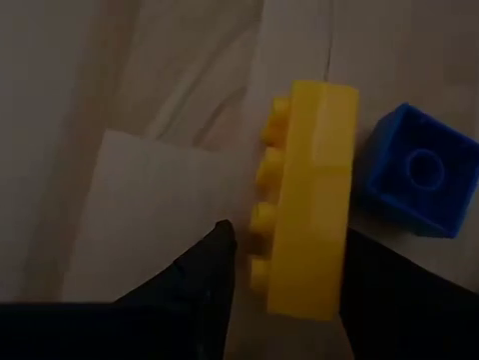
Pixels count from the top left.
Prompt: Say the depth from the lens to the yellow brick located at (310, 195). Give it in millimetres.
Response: That's 88 mm.

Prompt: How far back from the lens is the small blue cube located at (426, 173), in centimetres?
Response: About 10.4 cm.

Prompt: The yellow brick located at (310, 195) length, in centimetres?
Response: It comes to about 6.4 cm.

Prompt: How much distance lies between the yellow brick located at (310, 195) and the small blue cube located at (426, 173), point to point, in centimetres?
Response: About 4.4 cm.

